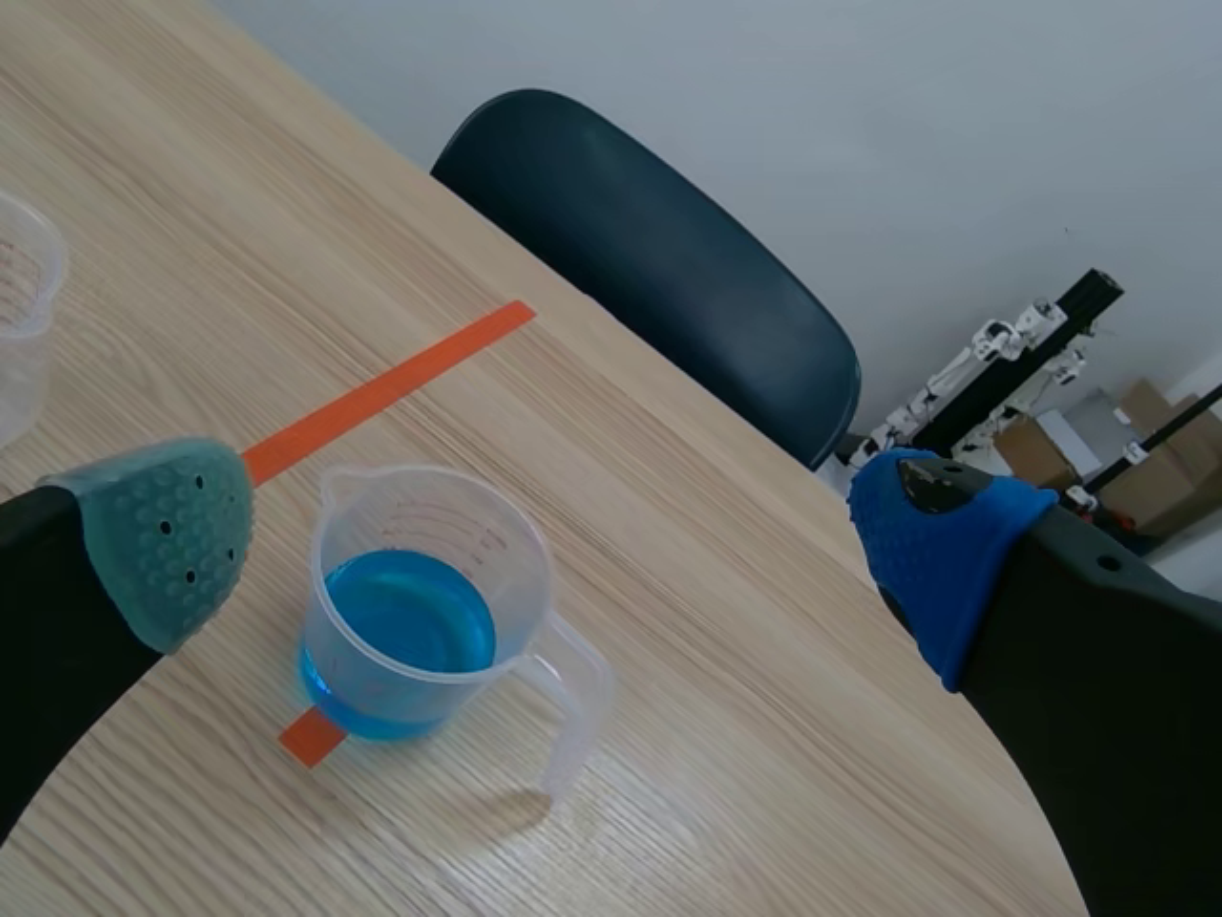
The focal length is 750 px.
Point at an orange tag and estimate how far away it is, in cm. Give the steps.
Location: (312, 736)
Edges: (295, 720), (327, 753)
Size in the image = √((327 − 295)² + (753 − 720)²) = 46 px
Actual size ≈ 1.9 cm
Distance = focal length × actual size / size in the image = 750 × 1.9 / 46 = 31.0 cm
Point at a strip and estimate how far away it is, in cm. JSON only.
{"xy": [319, 428], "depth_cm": 39.9}
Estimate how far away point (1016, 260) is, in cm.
160.2
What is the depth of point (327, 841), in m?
0.279
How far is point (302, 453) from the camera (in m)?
0.384
